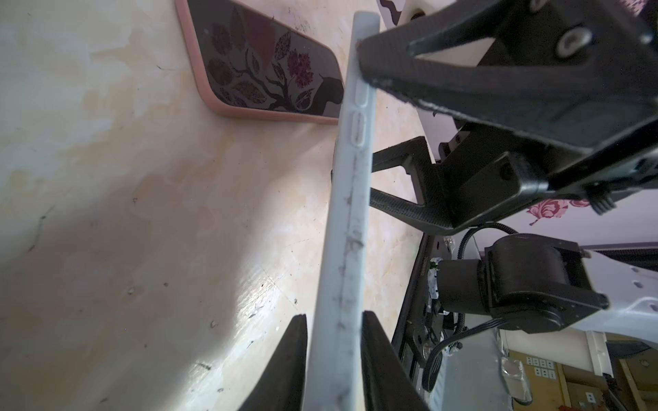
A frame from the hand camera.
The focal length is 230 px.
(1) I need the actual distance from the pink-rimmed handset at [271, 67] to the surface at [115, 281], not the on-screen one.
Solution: It's about 6.0 in.
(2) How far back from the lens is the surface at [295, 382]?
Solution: About 2.6 in.
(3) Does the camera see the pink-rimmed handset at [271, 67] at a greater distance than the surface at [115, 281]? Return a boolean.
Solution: True
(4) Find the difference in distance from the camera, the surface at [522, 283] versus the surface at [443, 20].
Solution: Depth difference is 5.9 in.
